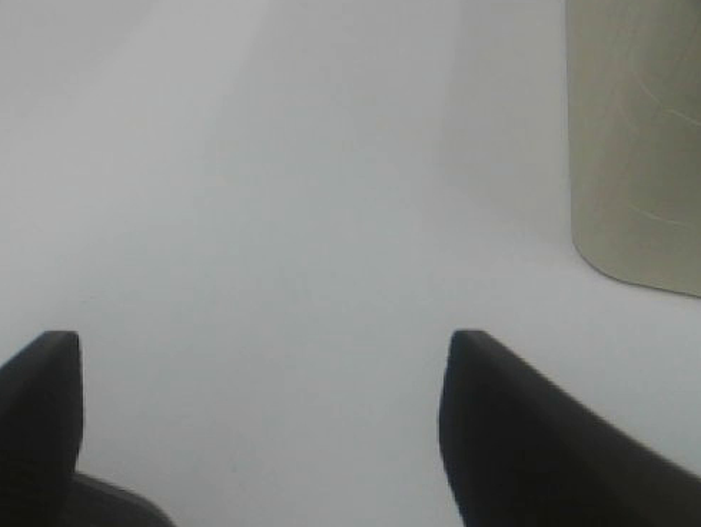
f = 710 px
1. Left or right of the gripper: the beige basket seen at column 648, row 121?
right
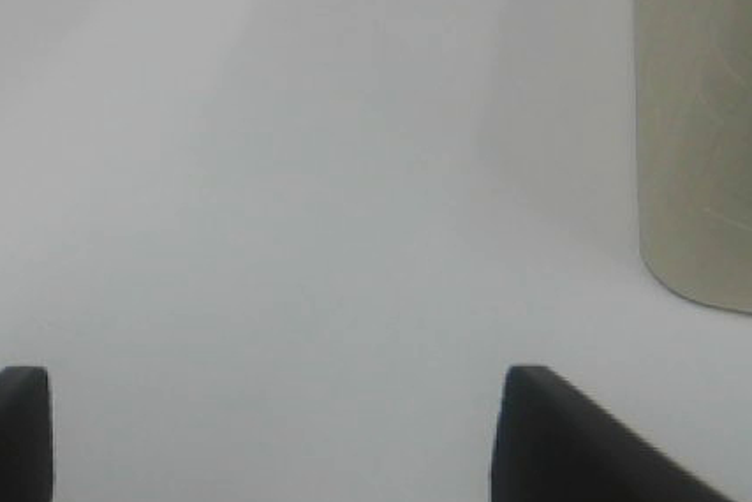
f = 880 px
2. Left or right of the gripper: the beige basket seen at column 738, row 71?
right
